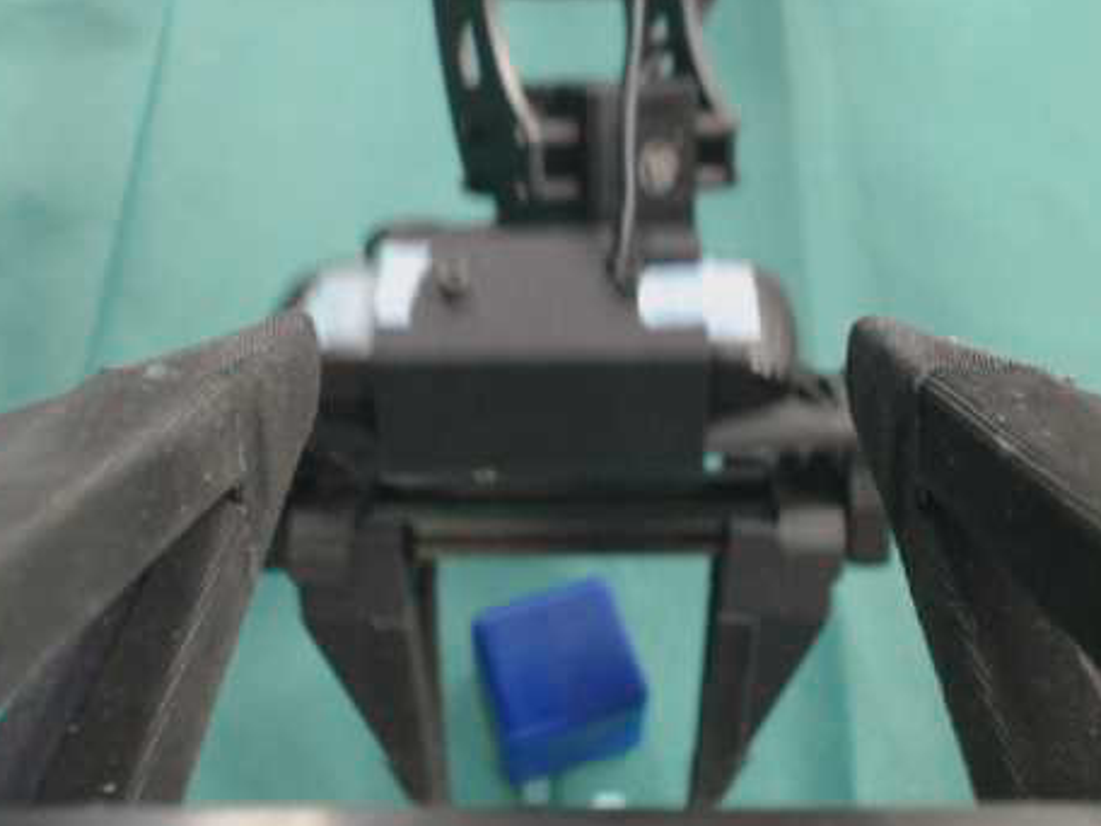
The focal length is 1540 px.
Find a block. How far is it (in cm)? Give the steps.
Location: (558, 677)
Opposite edges: (538, 592), (584, 762)
Size in the image = √((584 - 538)² + (762 - 592)²) = 176 px
True size ≈ 4.6 cm
Depth = focal length × true size / size in the image = 1540 × 4.6 / 176 = 40.2 cm
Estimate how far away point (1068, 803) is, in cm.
12.2
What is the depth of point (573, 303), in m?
0.247
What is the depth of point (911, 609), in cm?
45.8
